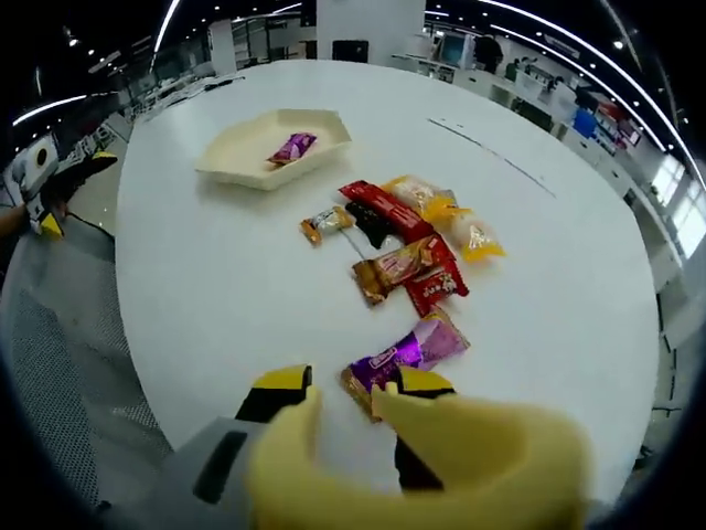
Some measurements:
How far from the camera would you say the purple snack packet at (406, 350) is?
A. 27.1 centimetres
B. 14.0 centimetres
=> B
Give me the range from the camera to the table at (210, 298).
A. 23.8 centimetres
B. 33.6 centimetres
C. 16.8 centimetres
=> C
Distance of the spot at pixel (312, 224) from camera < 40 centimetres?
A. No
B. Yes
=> B
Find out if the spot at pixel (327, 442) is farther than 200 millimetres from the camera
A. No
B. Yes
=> A
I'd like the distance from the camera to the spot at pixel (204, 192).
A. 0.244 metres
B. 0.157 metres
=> A
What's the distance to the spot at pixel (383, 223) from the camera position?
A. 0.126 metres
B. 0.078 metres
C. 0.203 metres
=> C
